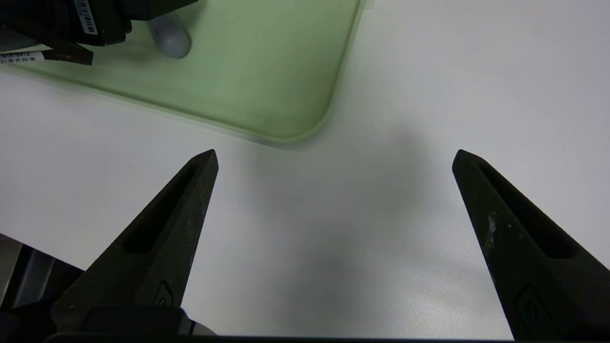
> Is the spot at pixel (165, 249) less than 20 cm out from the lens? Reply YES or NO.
YES
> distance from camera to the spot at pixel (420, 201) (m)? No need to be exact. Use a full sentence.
The z-distance from the camera to the spot at pixel (420, 201) is 0.20 m.
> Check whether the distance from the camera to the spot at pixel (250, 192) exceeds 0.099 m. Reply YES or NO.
YES
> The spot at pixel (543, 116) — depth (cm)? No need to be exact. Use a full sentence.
The spot at pixel (543, 116) has a depth from the camera of 19 cm.
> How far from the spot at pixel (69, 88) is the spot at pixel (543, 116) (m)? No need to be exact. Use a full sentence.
The vector from the spot at pixel (543, 116) to the spot at pixel (69, 88) has a length of 0.37 m.
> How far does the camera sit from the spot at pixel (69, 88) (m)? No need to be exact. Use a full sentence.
The spot at pixel (69, 88) has a depth from the camera of 0.27 m.
